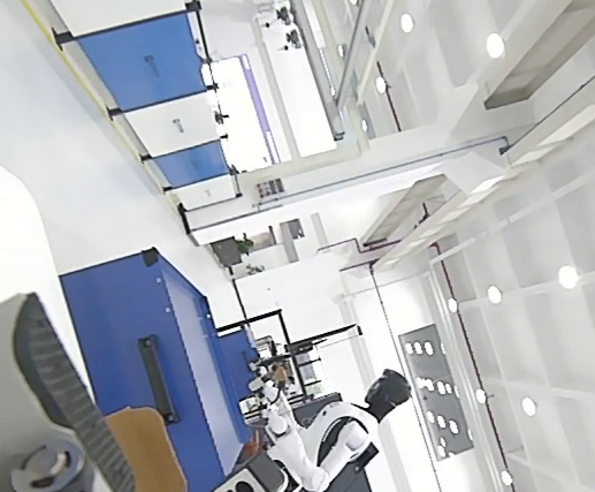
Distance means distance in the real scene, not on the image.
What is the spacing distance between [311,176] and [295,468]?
3708 millimetres

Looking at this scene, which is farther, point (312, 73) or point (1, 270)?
point (312, 73)

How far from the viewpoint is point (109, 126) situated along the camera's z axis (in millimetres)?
5282

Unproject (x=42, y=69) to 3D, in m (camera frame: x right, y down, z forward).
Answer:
(-1.589, -1.090, 3.712)

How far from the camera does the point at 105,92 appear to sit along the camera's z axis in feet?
16.474

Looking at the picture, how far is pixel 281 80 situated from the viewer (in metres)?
6.495

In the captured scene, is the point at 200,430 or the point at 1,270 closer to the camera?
the point at 1,270

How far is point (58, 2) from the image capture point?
158.85 inches

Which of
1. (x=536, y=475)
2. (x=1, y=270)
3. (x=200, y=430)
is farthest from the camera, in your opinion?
(x=536, y=475)

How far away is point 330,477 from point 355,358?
14.084 feet

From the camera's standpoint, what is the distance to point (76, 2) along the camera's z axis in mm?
4107

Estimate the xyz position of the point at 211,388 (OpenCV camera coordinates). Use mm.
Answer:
(-165, 272, 1048)

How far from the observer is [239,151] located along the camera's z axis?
6.293m

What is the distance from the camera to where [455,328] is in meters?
7.009

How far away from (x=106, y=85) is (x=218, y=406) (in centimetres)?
440.0

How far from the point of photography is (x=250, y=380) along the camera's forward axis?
2875 mm

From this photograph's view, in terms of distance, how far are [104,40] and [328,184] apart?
90.65 inches

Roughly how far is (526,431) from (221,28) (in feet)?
19.371

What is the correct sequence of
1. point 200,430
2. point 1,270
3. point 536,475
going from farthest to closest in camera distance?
point 536,475 → point 200,430 → point 1,270

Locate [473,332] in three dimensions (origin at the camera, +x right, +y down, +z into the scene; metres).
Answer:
(2.308, 1.119, 6.998)

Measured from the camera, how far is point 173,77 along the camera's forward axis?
200.79 inches

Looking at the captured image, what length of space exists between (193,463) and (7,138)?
2.405 m

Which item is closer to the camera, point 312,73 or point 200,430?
point 200,430
